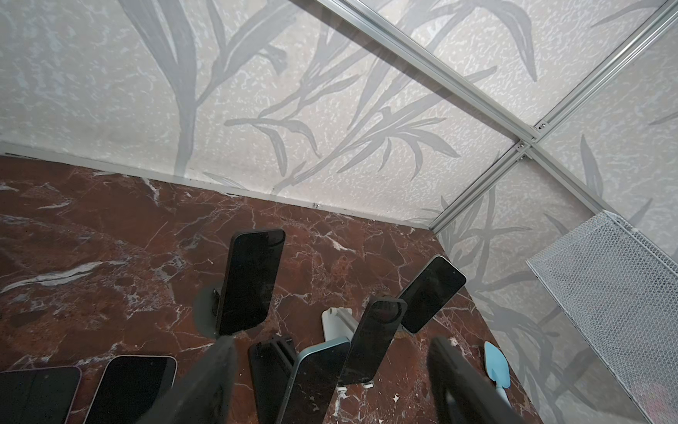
**Depth to the grey round-based stand located at [205, 313], please. Report lengths in cm. Number only.**
38

**Depth estimate for the spot at pixel [593, 16], please. Report lengths in cm. Number only.**
54

**depth check: the spot at pixel [105, 342] vs the spot at pixel [304, 289], which is farther**
spot at pixel [304, 289]

**What's the camera depth reading for the spot at pixel [64, 404]? Report lengths in cm. Number only.**
26

**Give the depth of the spot at pixel [254, 281] relative to the camera. Report lengths in cm. Number only.**
34

**Need depth of the spot at pixel [588, 231] from the camera. Report lengths in cm. Number only.**
57

**Where along the depth axis is the spot at pixel [267, 276], counting from the camera? Report lengths in cm. Number only.**
36

**How far is the grey round-based stand located at [205, 313] from the spot at pixel [588, 231]? Report lengths in cm. Number only.**
76

